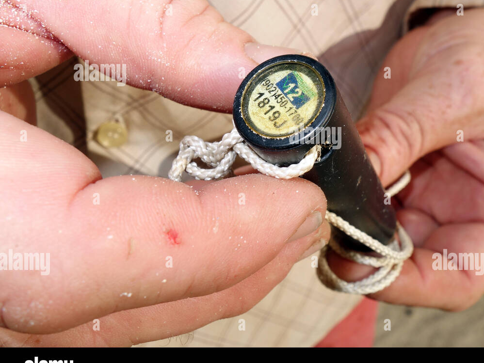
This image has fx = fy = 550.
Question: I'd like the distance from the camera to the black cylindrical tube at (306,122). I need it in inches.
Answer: approximately 6.4 in

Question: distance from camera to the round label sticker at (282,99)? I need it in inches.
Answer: approximately 6.6 in

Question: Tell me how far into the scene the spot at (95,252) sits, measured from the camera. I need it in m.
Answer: approximately 0.148 m

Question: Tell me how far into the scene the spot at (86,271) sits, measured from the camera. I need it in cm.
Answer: approximately 14.7 cm

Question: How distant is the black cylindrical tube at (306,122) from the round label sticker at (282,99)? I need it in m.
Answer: approximately 0.011 m

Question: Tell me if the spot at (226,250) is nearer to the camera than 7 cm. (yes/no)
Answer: no

